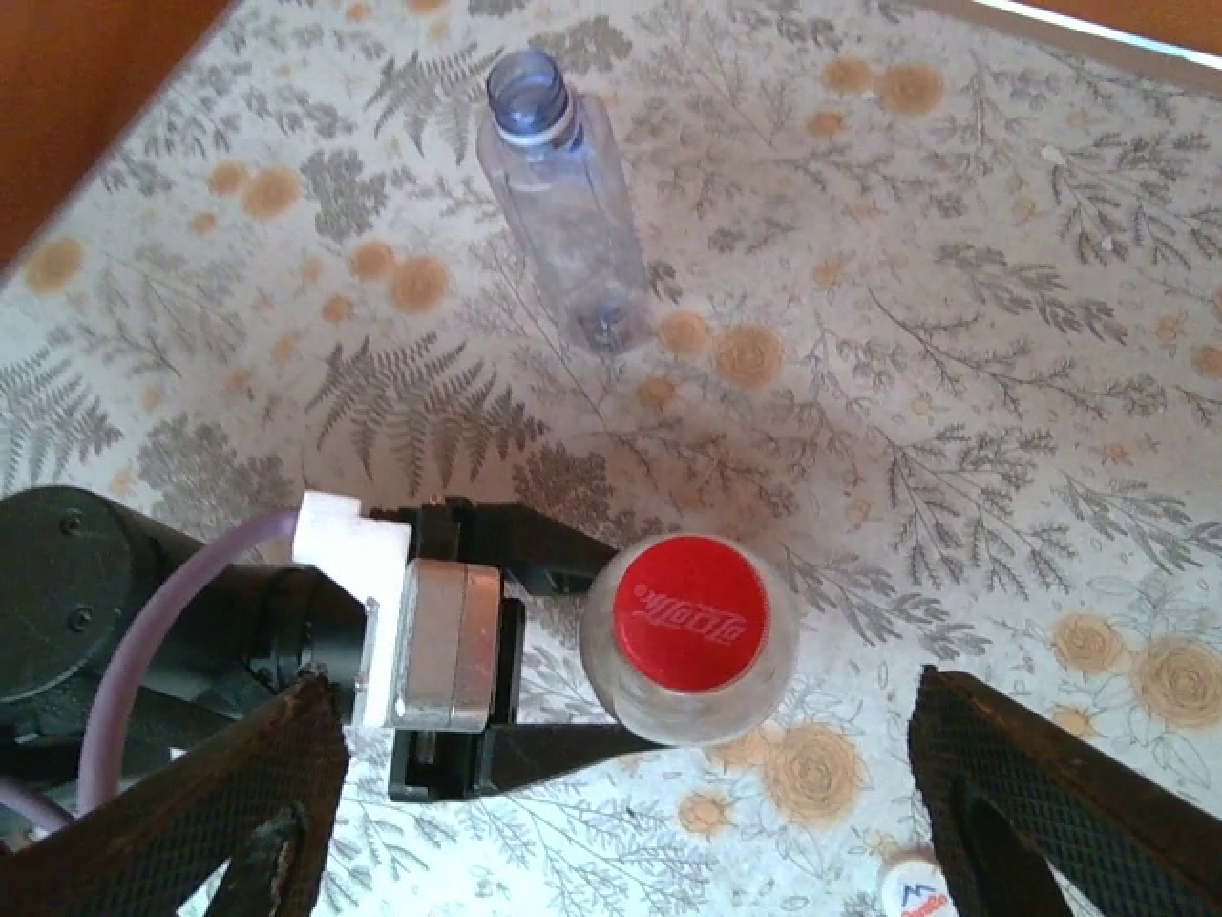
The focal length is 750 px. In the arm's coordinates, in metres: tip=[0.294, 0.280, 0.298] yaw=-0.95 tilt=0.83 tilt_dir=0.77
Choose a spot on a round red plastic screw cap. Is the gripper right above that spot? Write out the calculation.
Round red plastic screw cap: at (688, 608)
Going straight down, the gripper lands at: (681, 721)
Offset right in the picture ≈ 0.003 m
Offset up in the picture ≈ 0.025 m
Picture right, in the arm's axes = (cos(yaw), sin(yaw)) = (cos(-0.95), sin(-0.95)) = (0.582, -0.813)
Picture up, in the arm's axes = (-sin(yaw), cos(yaw)) = (0.813, 0.582)
Move = offset right * picture right + offset up * picture up = 0.003 * (0.582, -0.813) + 0.025 * (0.813, 0.582) = (0.022, 0.012) m
Goal = tip + move = (0.294, 0.280) + (0.022, 0.012) = (0.316, 0.292) m
Distance to move = sqrt(0.022^2 + 0.012^2) = 0.025 m
Lined up (within 0.02 m)? 0.025 >= 0.02, so no
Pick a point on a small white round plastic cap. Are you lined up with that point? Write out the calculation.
Small white round plastic cap: at (917, 885)
Going straight down, the gripper lands at: (681, 721)
Offset right in the picture ≈ 0.082 m
Offset up in the picture ≈ -0.067 m
Picture right, in the arm's axes = (cos(yaw), sin(yaw)) = (cos(-0.95), sin(-0.95)) = (0.582, -0.813)
Picture up, in the arm's axes = (-sin(yaw), cos(yaw)) = (0.813, 0.582)
Move = offset right * picture right + offset up * picture up = 0.082 * (0.582, -0.813) + (-0.067) * (0.813, 0.582) = (-0.007, -0.106) m
Goal = tip + move = (0.294, 0.280) + (-0.007, -0.106) = (0.287, 0.174) m
Distance to move = sqrt((-0.007)^2 + (-0.106)^2) = 0.106 m
Lined up (within 0.02 m)? 0.106 >= 0.02, so no
